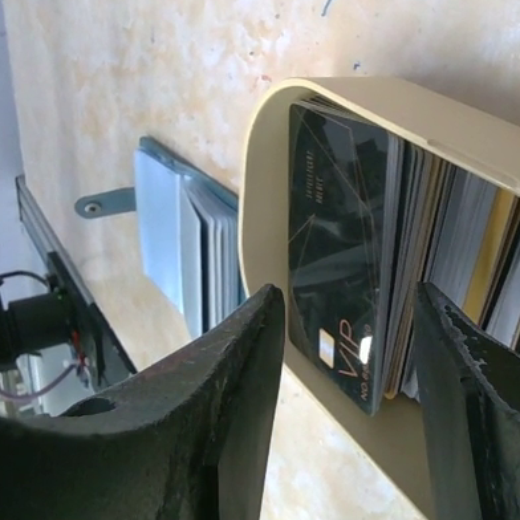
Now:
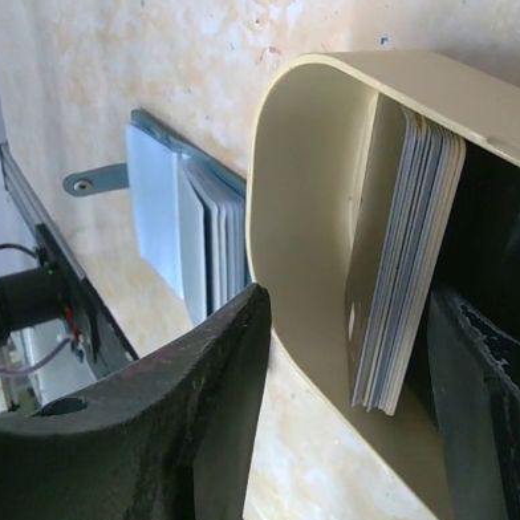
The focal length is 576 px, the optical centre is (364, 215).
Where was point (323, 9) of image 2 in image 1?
[306, 41]
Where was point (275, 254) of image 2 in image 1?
[265, 261]
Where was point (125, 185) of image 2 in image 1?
[132, 208]
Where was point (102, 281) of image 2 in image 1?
[109, 305]
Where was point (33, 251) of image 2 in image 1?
[44, 278]
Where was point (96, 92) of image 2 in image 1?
[108, 122]
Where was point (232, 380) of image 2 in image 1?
on the gripper
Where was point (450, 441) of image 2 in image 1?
on the gripper
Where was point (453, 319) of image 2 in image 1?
on the gripper
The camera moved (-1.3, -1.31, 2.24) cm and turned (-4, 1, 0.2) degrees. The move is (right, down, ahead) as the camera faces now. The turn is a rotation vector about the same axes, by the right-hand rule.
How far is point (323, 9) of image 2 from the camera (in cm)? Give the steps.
Same point in image 1: (306, 41)
Lens distortion: small
With the camera's turn undone = (306, 41) rotated by (4, -1, -0.2) degrees = (294, -4)
Parallax in x = 294 - 323 = -29 px
Pixels from centre = 294 - 364 = -70 px
Depth = (focal length · move right - pixels from centre · move ahead) / parallax = (576 · (-1.3) - (-70) · 2.24) / (-29) = (-748.8 - (-156.8)) / (-29) = -592 / (-29) = 20.4 cm
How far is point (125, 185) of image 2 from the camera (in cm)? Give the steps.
Same point in image 1: (132, 208)
Lens distortion: small
With the camera's turn undone = (132, 208) rotated by (4, -1, -0.2) degrees = (119, 168)
Parallax in y = 168 - 185 = -17 px
Pixels from centre = 168 - 215 = -47 px
Depth = (focal length · move down - pixels from centre · move ahead) / parallax = (576 · (-1.31) - (-47) · 2.24) / (-17) = (-754.56 - (-105.28)) / (-17) = -649.28 / (-17) = 38.2 cm
